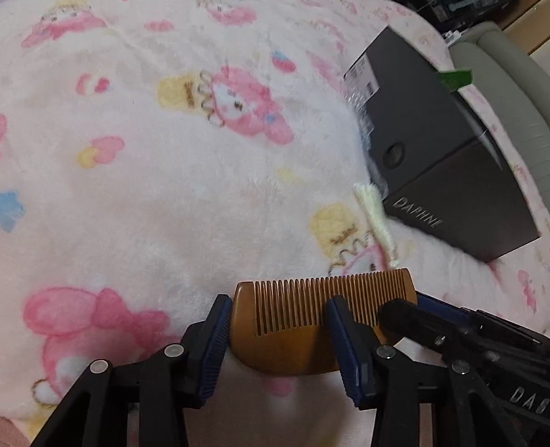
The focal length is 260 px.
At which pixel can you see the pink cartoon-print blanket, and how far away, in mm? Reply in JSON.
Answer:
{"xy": [151, 170], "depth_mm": 127}

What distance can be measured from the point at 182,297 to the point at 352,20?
2.939ft

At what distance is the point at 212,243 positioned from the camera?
0.426ft

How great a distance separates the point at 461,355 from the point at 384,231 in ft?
0.44

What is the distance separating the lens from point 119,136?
0.407 ft

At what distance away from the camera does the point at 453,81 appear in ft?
0.75

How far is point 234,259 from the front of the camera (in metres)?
0.13

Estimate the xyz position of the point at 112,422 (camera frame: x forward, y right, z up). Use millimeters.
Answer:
(47, -47, -56)

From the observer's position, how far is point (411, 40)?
0.78 m

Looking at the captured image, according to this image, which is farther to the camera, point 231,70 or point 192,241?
point 231,70

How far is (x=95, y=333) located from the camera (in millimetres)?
80

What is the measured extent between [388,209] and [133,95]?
22.6 centimetres

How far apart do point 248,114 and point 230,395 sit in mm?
183

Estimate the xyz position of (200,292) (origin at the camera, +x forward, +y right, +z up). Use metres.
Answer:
(0.117, -0.035, -0.032)

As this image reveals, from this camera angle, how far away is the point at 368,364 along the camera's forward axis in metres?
0.07

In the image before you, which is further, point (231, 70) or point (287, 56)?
point (287, 56)

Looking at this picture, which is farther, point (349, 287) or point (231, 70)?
point (231, 70)

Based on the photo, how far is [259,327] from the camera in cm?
11.4
